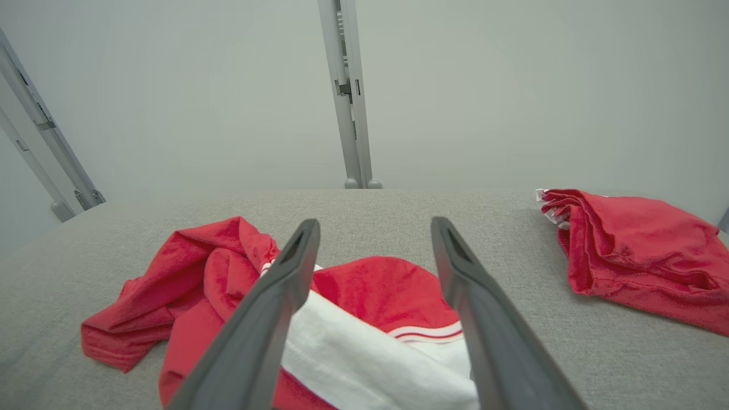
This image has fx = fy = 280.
Quick one: depth of the spot at column 299, row 354 in metres?
0.164
Of the spot at column 536, row 210 and the spot at column 318, row 203, which one is farther from the camera?
spot at column 318, row 203
Give me the depth of the spot at column 531, row 150. Measure in metres.
0.656
Which object, the spot at column 442, row 197 or the spot at column 99, row 71, has more distance to the camera?
spot at column 99, row 71
Quick one: depth of the spot at column 585, row 237 in metres?
0.244
how far apart the spot at column 99, row 71 and the spot at column 536, row 210
Measure in metres.
1.129
